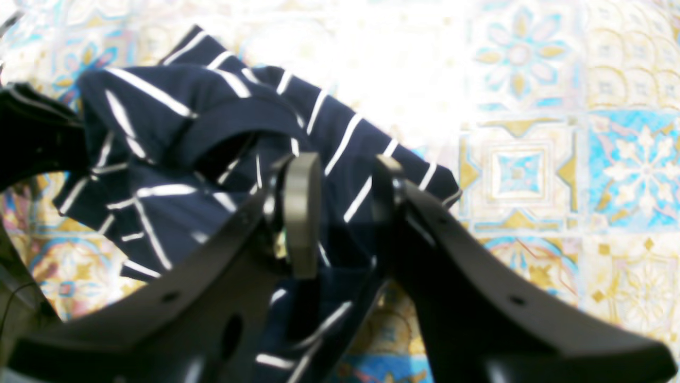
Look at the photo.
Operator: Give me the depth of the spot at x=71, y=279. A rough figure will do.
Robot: I'd say 9 inches.
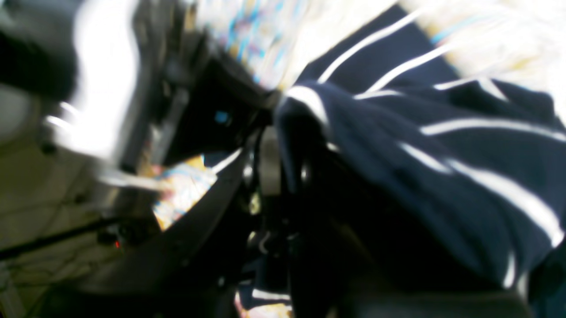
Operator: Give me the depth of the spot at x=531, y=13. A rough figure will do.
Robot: I'd say 5 inches.
